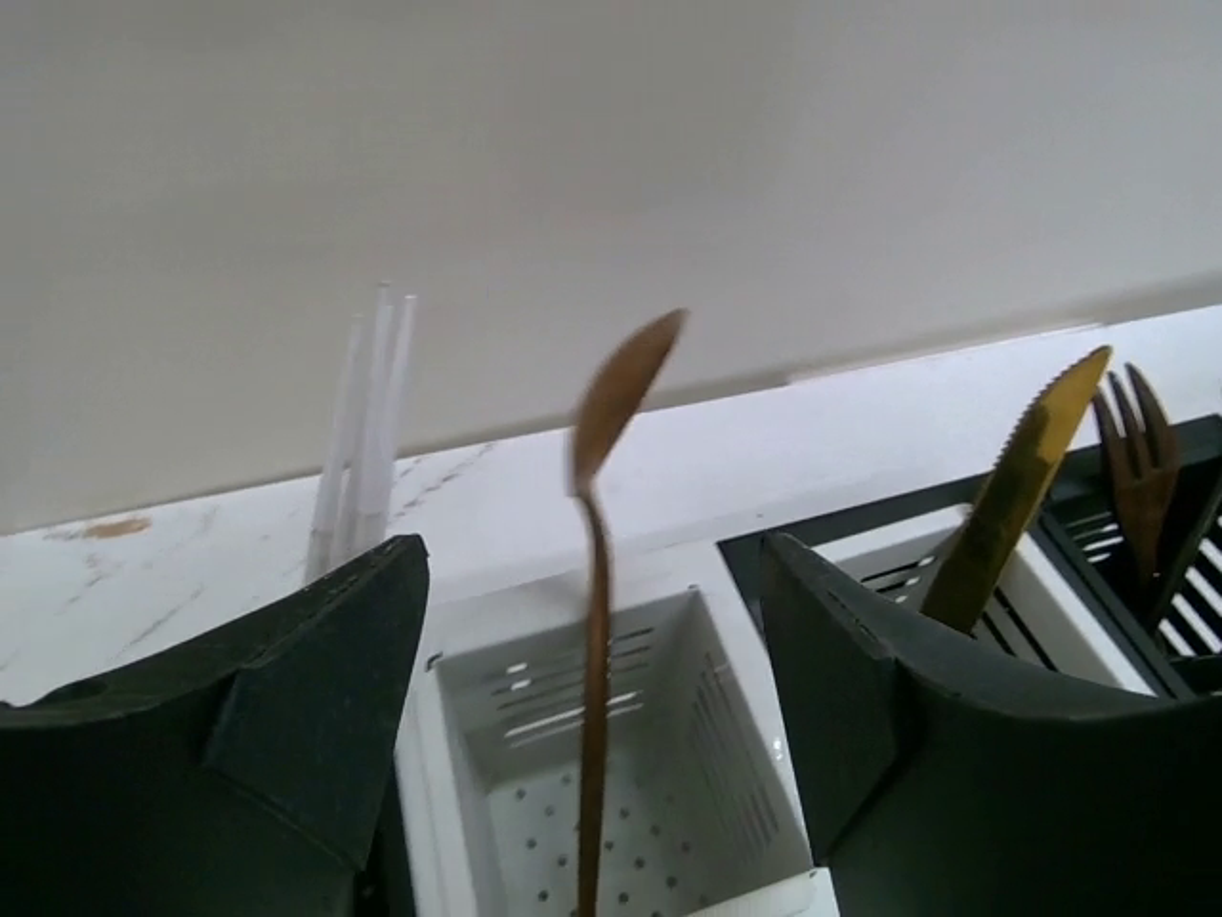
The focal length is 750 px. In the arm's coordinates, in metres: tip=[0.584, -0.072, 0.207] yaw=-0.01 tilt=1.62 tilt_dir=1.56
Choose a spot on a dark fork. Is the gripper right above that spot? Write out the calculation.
Dark fork: at (1142, 457)
Spot straight below the gripper: (589, 812)
Error right in the picture ≈ 0.168 m
Error up in the picture ≈ 0.066 m
Picture right, in the arm's axes = (cos(yaw), sin(yaw)) = (cos(-0.01), sin(-0.01)) = (1.000, -0.010)
Picture up, in the arm's axes = (-sin(yaw), cos(yaw)) = (0.010, 1.000)
Move = error right * picture right + error up * picture up = 0.168 * (1.000, -0.010) + 0.066 * (0.010, 1.000) = (0.169, 0.064) m
Target = tip + move = (0.584, -0.072) + (0.169, 0.064) = (0.753, -0.008) m
Length of the move = sqrt(0.169^2 + 0.064^2) = 0.181 m
Lined up (within 0.02 m)? 0.181 >= 0.02, so no
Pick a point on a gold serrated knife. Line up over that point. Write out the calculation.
Gold serrated knife: at (951, 593)
Spot straight below the gripper: (589, 812)
Error right in the picture ≈ 0.110 m
Error up in the picture ≈ 0.034 m
Picture right, in the arm's axes = (cos(yaw), sin(yaw)) = (cos(-0.01), sin(-0.01)) = (1.000, -0.010)
Picture up, in the arm's axes = (-sin(yaw), cos(yaw)) = (0.010, 1.000)
Move = error right * picture right + error up * picture up = 0.110 * (1.000, -0.010) + 0.034 * (0.010, 1.000) = (0.110, 0.033) m
Target = tip + move = (0.584, -0.072) + (0.110, 0.033) = (0.694, -0.039) m
Length of the move = sqrt(0.110^2 + 0.033^2) = 0.115 m
Already lined up (within 0.02 m)? 0.115 >= 0.02, so no
